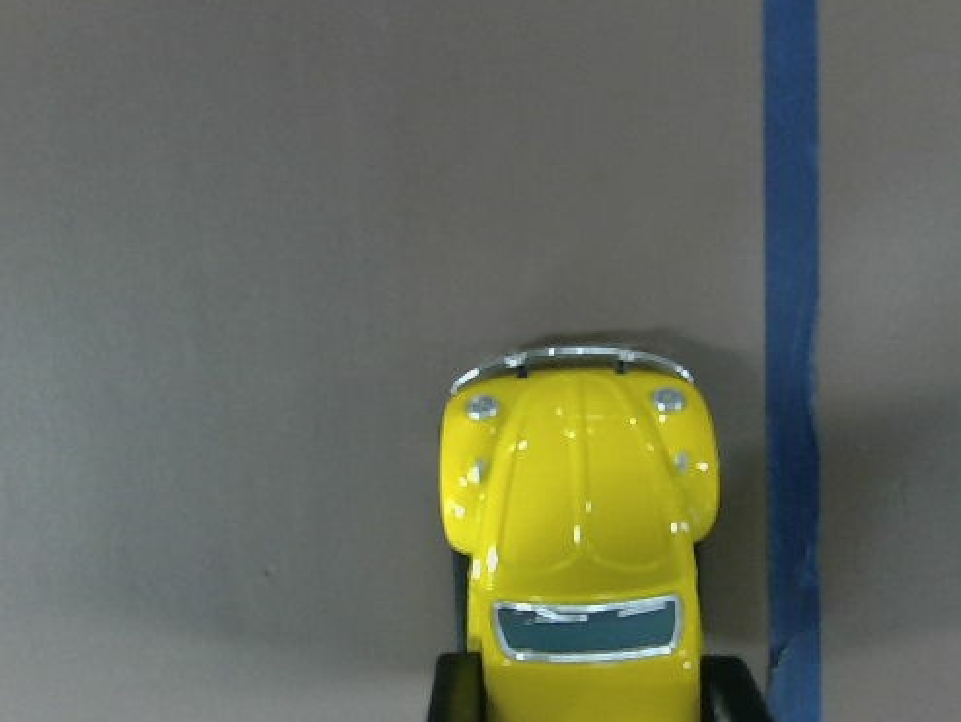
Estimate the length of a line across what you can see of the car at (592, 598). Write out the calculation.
True span ≈ 3.8 cm
Endpoints: (463, 598), (697, 598)
Apparent span = 697 − 463 = 234 px
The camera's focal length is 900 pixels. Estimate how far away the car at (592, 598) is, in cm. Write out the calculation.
Distance = focal length × true span ÷ apparent span = 900 × 3.8 ÷ 234 = 14.6 cm
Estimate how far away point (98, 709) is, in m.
0.175
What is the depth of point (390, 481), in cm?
17.0
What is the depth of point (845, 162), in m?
0.162
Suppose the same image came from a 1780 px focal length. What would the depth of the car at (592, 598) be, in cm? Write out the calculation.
Distance = focal length × true span ÷ apparent span = 1780 × 3.8 ÷ 234 = 28.9 cm
